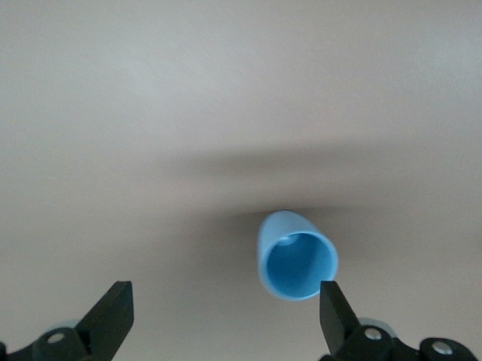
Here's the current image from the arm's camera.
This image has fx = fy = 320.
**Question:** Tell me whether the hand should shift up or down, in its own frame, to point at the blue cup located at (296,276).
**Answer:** It's down.

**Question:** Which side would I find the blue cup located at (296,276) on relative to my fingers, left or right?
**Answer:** Hmm, right.

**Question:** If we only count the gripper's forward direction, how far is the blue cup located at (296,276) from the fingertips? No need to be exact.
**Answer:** Something like 20 cm.

